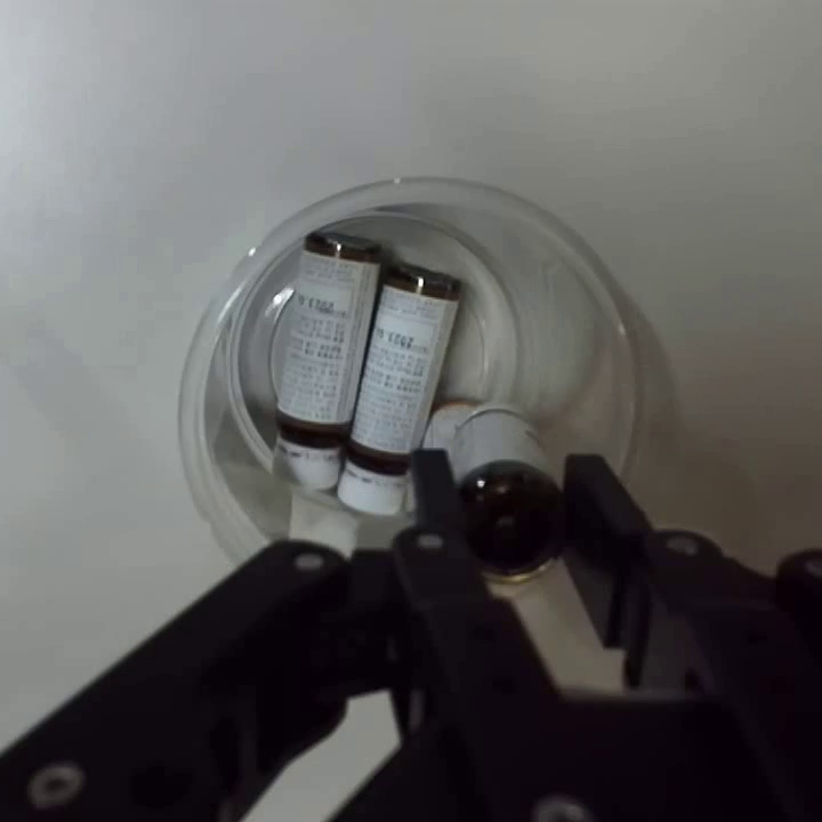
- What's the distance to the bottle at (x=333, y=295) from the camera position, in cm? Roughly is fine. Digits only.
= 25
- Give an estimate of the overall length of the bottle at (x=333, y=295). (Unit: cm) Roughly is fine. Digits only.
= 8
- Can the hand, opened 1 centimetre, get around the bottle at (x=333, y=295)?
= no
